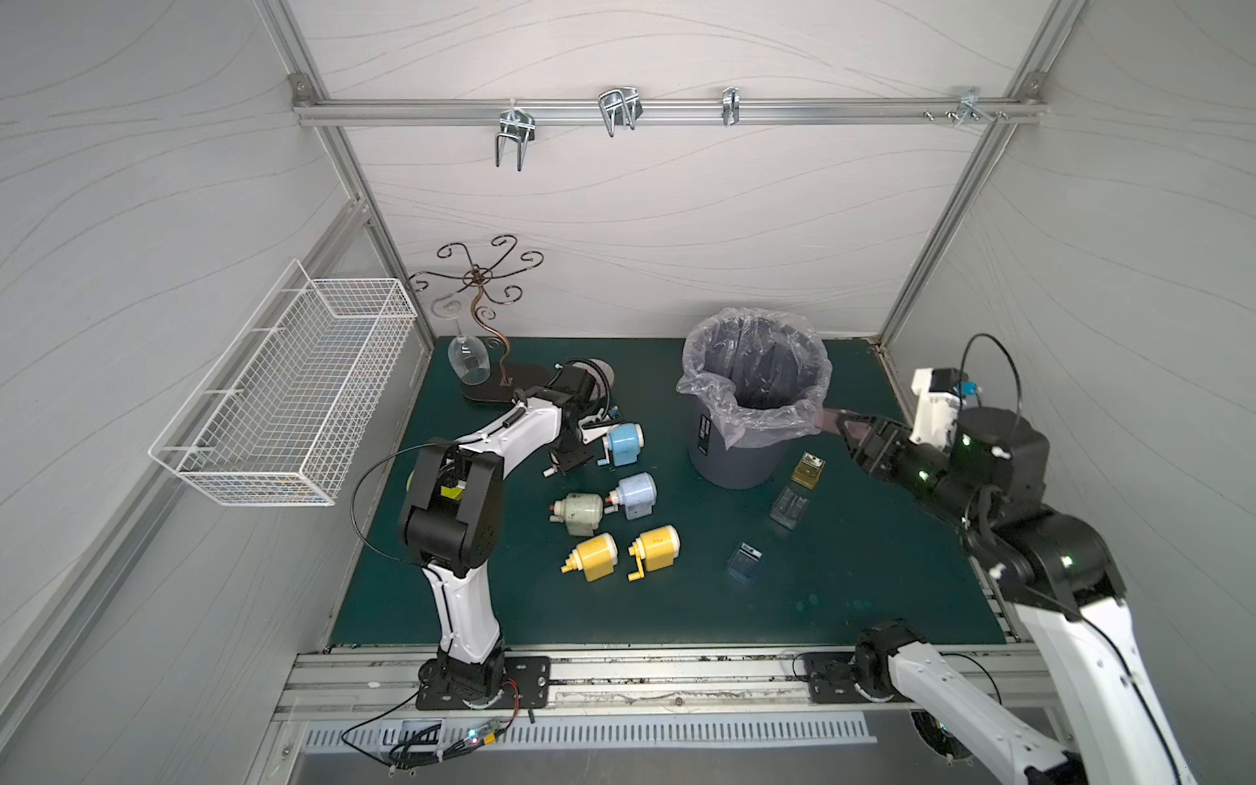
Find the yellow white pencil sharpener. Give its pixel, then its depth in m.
(653, 551), 0.811 m
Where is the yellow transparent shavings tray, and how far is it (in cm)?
(808, 470), 99.8 cm
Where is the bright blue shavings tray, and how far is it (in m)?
(746, 562), 0.878 m
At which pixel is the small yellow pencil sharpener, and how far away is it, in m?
(596, 557), 0.804 m
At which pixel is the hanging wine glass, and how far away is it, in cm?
(470, 360), 91.1 cm
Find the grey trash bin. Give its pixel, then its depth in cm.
(712, 462), 98.4 cm
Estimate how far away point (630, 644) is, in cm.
80.2
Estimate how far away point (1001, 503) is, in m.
0.430
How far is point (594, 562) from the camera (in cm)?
80.2
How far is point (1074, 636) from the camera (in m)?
0.383
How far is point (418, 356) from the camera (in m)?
1.232
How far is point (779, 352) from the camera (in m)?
0.886
